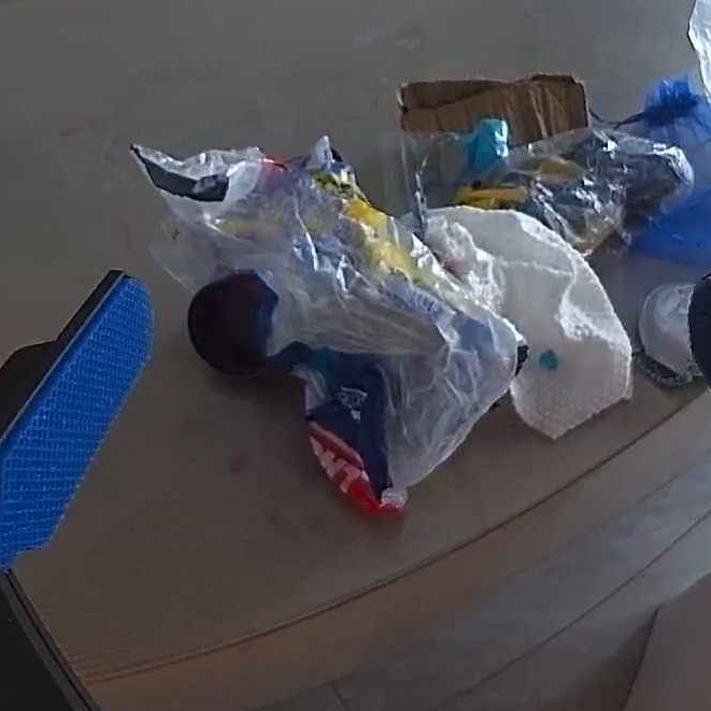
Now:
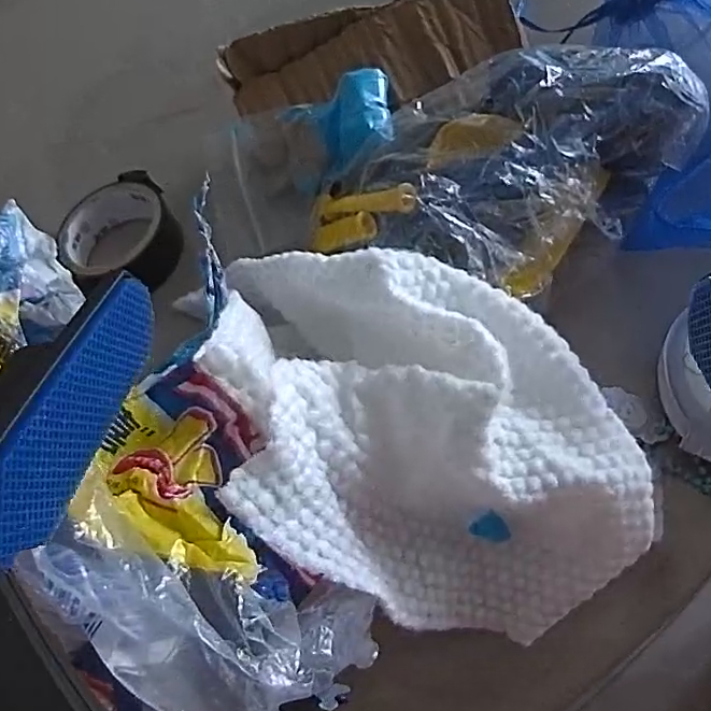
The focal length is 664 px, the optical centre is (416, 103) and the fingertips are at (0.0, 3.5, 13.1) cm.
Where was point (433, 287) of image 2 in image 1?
[541, 233]
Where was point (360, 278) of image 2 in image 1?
[505, 222]
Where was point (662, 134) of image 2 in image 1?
[663, 193]
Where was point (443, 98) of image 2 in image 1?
[544, 146]
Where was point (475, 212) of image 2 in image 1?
[559, 208]
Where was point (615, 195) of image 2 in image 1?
[630, 221]
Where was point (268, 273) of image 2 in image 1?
[451, 214]
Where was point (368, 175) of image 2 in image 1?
[500, 179]
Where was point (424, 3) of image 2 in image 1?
[534, 87]
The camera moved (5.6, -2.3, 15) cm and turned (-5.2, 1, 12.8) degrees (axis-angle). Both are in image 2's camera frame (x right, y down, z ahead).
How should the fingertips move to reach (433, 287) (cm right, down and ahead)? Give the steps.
Match in image 1: (541, 233)
Lens distortion: small
Corrected for the turn = (541, 233) rotated by (5.2, -1, -12.8) degrees = (546, 143)
Shift in y = 143 - 287 = -144 px
Pixels from centre = 143 - 103 = 40 px
Depth = (focal length * move down - pixels from centre * move ahead) / shift = (664 * (-2.3) - 40 * 15) / (-144) = (-1527.2 - 600) / (-144) = -2127.2 / (-144) = 14.8 cm
Right of the camera = (x - centre x) * depth / focal length = (433 - 416) * 14.8 / 664 = 0.4 cm
Down from the camera = (y - centre y) * depth / focal length = (287 - 103) * 14.8 / 664 = 4.1 cm
From the fingertips = (right, down, depth) - fingertips = (0.4, 4.1, 14.8) - (0.0, 3.5, 13.1) = (0.4, 0.6, 1.7) cm
Would closing now pinch that exact spot? maybe
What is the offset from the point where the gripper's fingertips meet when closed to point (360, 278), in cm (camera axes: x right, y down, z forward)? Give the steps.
Match in image 1: (505, 222)
Lens distortion: small
Corrected for the turn = (505, 222) rotated by (5.2, -1, -12.8) degrees = (510, 140)
Shift in x = 510 - 360 = 150 px
Pixels from centre = 510 - 416 = 94 px
Depth = (focal length * move right - pixels from centre * move ahead) / shift = (664 * 5.6 - 94 * 15) / 150 = (3718.4 - 1410) / 150 = 2308.4 / 150 = 15.4 cm
Right of the camera = (x - centre x) * depth / focal length = (360 - 416) * 15.4 / 664 = -1.3 cm
Down from the camera = (y - centre y) * depth / focal length = (278 - 103) * 15.4 / 664 = 4.1 cm
From the fingertips = (right, down, depth) - fingertips = (-1.3, 4.1, 15.4) - (0.0, 3.5, 13.1) = (-1.3, 0.6, 2.3) cm
Would closing now pinch that exact spot? no
